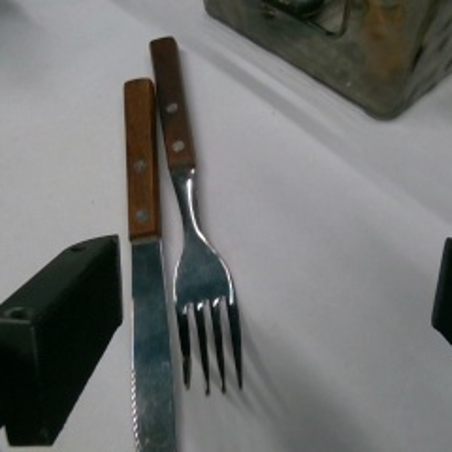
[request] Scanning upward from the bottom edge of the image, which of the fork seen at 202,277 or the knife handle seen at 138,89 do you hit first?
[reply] The fork.
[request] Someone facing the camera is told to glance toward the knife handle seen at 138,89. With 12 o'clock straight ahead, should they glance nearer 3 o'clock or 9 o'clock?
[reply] 3 o'clock.
